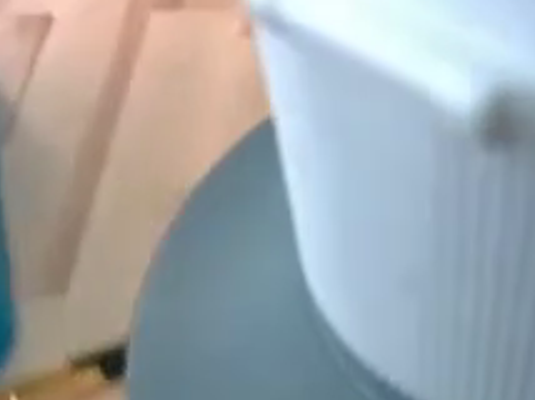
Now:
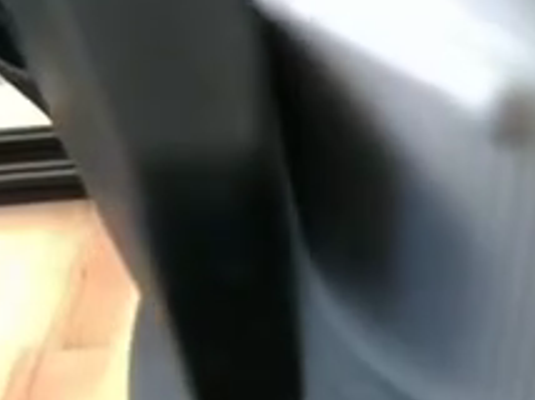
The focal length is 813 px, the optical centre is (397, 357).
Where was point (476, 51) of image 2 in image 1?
moved
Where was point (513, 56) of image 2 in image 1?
moved
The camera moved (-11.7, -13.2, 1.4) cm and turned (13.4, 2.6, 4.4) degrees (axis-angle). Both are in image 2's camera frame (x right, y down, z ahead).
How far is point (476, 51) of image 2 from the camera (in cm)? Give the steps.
Same point in image 1: it moved, so can't triangulate
Depth by eye: about 3.9 cm
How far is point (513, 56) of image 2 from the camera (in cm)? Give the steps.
Same point in image 1: it moved, so can't triangulate
Depth by eye: about 3.9 cm
